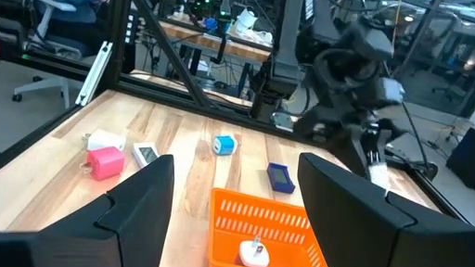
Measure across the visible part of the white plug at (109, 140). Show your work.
Physical size ≈ 5.6 cm
Edge pixels: (87, 140), (125, 140)
Size in pixels = 125 - 87 = 38 px
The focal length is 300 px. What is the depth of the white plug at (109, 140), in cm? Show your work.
Distance from the camera = focal length × physical size / size in pixels = 300 × 5.6 / 38 = 44.2 cm
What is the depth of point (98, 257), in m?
0.052
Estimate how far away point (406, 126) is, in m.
0.476
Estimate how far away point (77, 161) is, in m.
0.436
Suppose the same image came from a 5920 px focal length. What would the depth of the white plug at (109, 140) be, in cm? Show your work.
Distance from the camera = focal length × physical size / size in pixels = 5920 × 5.6 / 38 = 872.4 cm
